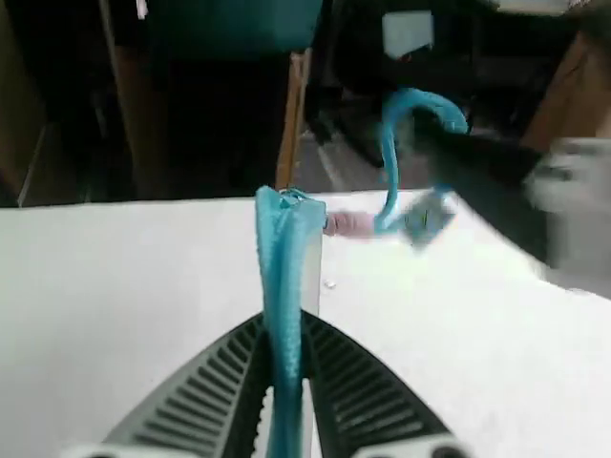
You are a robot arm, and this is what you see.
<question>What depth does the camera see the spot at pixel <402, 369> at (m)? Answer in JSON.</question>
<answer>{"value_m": 0.441}</answer>
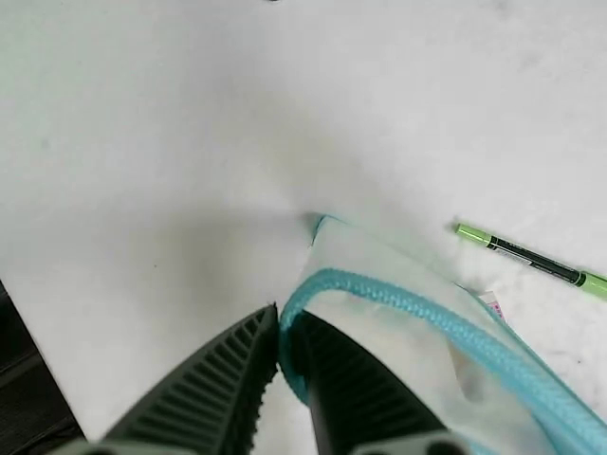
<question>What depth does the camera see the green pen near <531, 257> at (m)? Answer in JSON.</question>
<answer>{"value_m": 0.309}</answer>
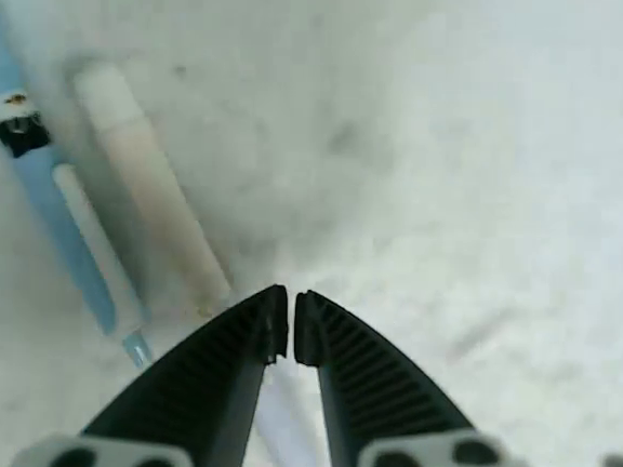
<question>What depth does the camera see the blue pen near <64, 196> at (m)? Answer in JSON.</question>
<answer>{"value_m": 0.131}</answer>
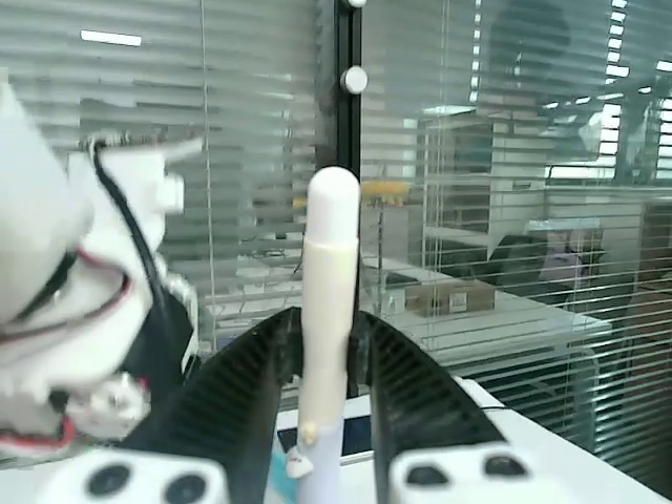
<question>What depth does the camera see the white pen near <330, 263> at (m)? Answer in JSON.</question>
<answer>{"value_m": 0.119}</answer>
